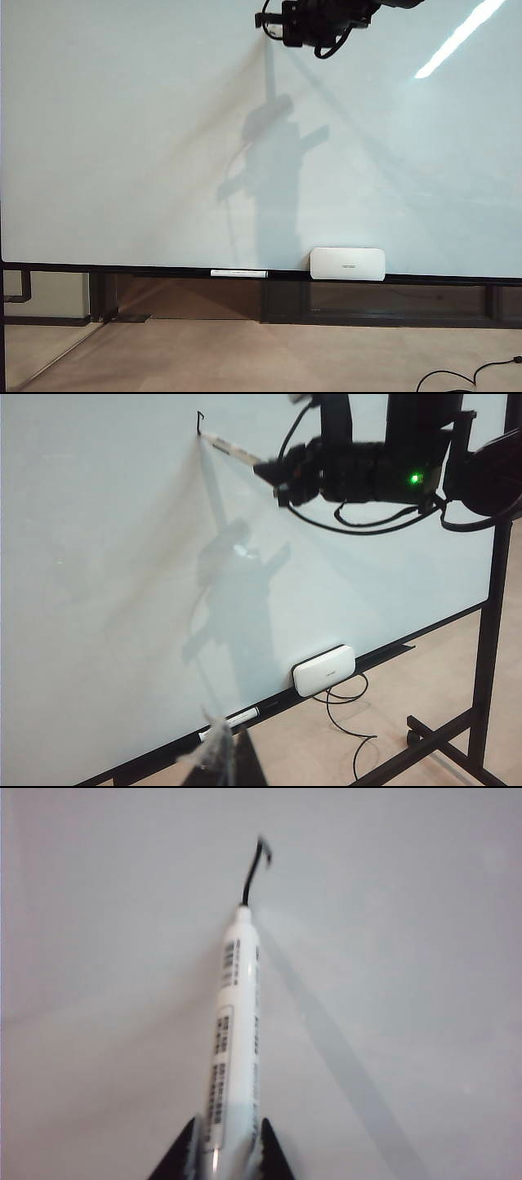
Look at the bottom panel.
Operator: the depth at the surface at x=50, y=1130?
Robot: 28.8 centimeters
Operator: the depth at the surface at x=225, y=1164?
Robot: 8.5 centimeters
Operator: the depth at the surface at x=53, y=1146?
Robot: 29.4 centimeters
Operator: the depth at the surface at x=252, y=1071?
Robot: 11.4 centimeters
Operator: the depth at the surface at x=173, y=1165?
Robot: 8.0 centimeters
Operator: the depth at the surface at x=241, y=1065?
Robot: 11.3 centimeters
